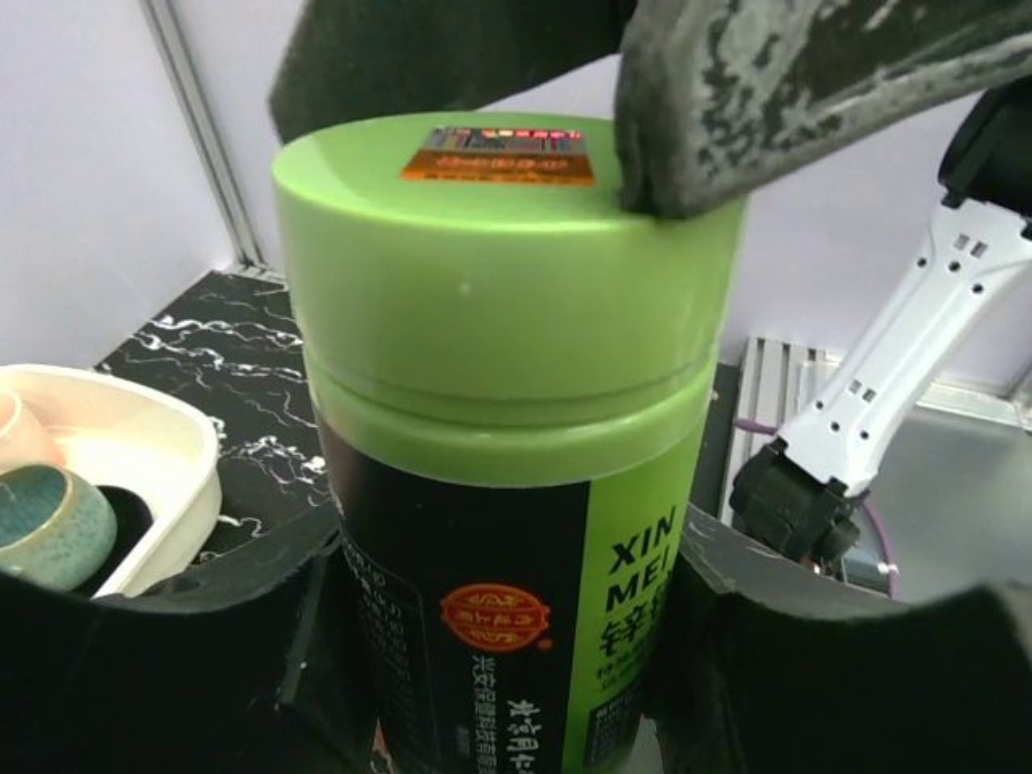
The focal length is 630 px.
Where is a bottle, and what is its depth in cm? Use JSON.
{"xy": [500, 484], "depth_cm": 6.6}
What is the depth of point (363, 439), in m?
0.07
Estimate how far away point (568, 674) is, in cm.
8.5
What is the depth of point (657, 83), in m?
0.04
